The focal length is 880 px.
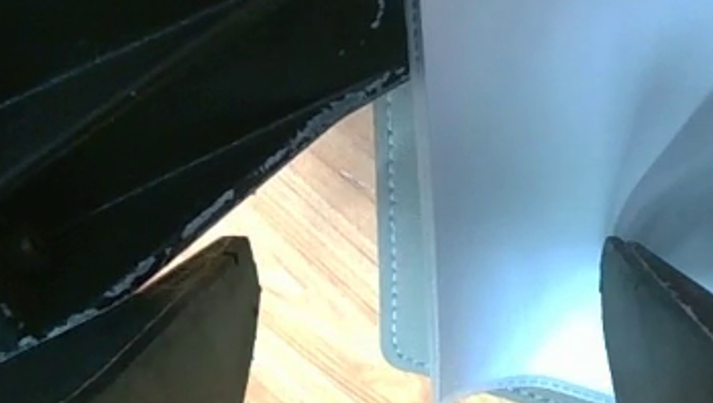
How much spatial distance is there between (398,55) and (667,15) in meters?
0.042

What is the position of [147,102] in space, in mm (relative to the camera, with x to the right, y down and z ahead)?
(-26, -13, 113)

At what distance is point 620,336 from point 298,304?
0.096 meters

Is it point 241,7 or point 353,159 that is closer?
point 241,7

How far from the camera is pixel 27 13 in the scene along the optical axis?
9.9cm

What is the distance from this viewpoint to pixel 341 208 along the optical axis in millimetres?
191

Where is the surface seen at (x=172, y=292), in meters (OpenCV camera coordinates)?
(-0.023, 0.011, 0.116)

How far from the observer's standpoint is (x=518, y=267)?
0.156 meters

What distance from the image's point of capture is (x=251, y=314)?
14.1 cm

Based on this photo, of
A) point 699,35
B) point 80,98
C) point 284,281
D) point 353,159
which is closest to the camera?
point 80,98

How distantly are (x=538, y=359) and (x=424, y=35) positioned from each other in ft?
0.247

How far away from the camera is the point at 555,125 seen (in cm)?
14.1

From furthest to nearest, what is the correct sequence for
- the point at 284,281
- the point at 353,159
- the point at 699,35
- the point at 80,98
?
the point at 284,281
the point at 353,159
the point at 699,35
the point at 80,98

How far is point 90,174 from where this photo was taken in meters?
0.116

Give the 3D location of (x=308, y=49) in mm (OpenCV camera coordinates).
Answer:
(-6, -21, 119)

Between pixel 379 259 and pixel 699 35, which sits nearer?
pixel 699 35

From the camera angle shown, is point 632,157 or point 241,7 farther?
point 632,157

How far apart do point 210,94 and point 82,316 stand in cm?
3.3

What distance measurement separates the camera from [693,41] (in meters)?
0.129

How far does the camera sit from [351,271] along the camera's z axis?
0.196 meters

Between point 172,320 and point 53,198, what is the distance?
0.98 inches

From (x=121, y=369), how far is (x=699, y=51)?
3.70 inches

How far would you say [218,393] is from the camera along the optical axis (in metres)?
0.121
